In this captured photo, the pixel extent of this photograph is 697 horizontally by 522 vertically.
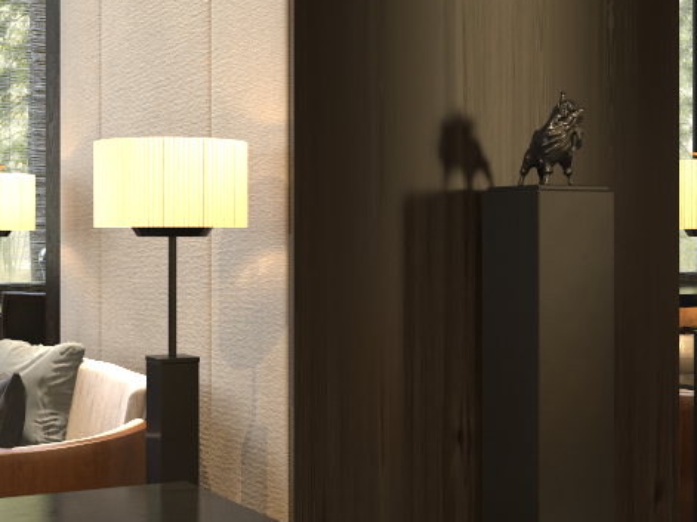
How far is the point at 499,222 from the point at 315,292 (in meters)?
0.51

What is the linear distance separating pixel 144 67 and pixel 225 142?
1207 millimetres

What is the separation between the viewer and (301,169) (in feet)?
10.6

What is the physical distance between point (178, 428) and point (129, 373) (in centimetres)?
74

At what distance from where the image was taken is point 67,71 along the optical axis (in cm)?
488

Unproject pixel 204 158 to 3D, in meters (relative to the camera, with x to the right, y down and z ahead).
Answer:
(-0.33, -0.24, 3.04)

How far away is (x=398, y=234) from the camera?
337cm

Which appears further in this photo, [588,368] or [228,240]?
[228,240]

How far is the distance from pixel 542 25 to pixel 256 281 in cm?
105

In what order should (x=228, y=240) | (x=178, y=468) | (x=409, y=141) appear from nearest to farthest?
(x=178, y=468)
(x=409, y=141)
(x=228, y=240)

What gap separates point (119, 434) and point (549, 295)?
1.16 m

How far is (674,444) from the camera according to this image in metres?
3.84

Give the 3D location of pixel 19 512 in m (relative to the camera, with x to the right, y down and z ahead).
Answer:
(-0.68, 0.52, 2.68)

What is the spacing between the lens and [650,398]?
12.5 feet

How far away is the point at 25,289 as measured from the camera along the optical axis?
832 cm

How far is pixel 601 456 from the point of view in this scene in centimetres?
333

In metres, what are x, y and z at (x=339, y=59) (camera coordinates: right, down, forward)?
(-0.02, -0.50, 3.28)

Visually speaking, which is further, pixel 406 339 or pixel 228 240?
pixel 228 240

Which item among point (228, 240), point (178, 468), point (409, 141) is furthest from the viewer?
point (228, 240)

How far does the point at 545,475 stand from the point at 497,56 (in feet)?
3.64

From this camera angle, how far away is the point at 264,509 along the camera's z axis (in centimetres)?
343

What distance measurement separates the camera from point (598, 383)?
333 centimetres

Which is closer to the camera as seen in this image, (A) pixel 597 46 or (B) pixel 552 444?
(B) pixel 552 444
